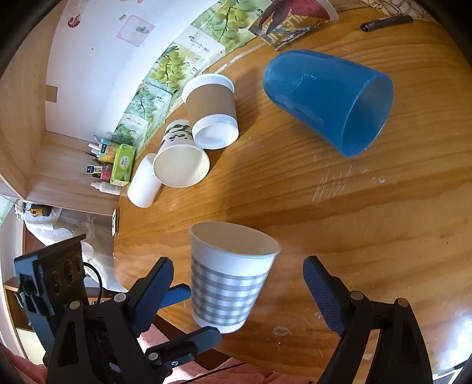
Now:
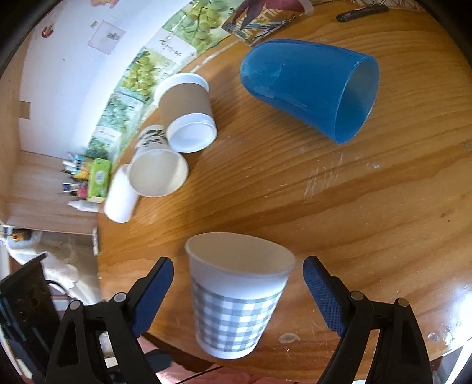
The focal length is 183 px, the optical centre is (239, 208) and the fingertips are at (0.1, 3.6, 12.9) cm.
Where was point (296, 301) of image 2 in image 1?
[292, 297]
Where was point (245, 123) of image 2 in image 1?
[266, 127]
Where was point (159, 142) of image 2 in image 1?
[184, 137]
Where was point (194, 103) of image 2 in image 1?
[219, 104]
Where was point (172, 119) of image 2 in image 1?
[197, 118]
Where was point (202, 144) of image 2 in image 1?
[224, 142]
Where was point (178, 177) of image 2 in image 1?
[200, 171]
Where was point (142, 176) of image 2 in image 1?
[166, 167]
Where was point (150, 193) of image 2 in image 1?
[172, 184]
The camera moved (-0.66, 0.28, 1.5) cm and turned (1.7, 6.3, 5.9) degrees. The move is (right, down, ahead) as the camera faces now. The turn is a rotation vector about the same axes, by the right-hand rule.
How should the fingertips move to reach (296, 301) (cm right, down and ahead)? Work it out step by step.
Same point in image 1: (292, 297)
Lens distortion: too large to triangulate
Depth ≈ 12.7 cm
Right of the camera ≈ 4.5 cm
Down from the camera ≈ 7.4 cm
From the fingertips = (right, down, depth) - fingertips = (4.5, 7.4, 12.7) - (0.1, 3.6, 12.9) = (4.4, 3.8, -0.2) cm
Would the fingertips close on that exact spot? no
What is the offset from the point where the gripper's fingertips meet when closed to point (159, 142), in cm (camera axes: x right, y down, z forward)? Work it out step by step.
Same point in image 1: (184, 137)
Lens distortion: too large to triangulate
Depth ≈ 18.3 cm
Right of the camera ≈ -9.0 cm
Down from the camera ≈ -7.4 cm
From the fingertips = (right, down, depth) - fingertips = (-9.0, -7.4, 18.3) - (0.1, 3.6, 12.9) = (-9.1, -11.0, 5.4) cm
Would the fingertips close on that exact spot? no
